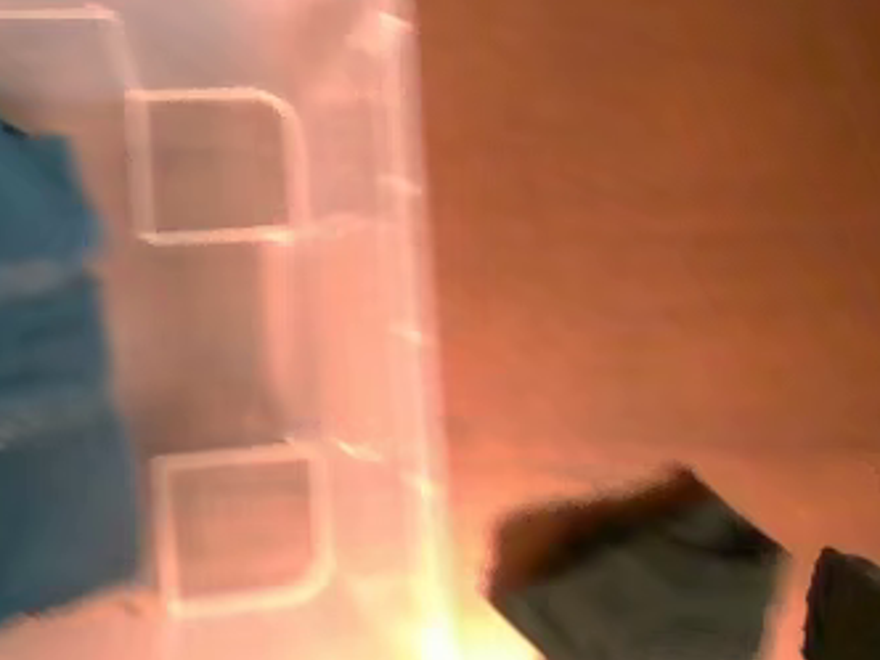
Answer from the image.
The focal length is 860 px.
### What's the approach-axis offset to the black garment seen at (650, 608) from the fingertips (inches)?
About 9.9 inches.

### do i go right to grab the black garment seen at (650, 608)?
Yes.

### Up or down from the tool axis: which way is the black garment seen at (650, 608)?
Down.

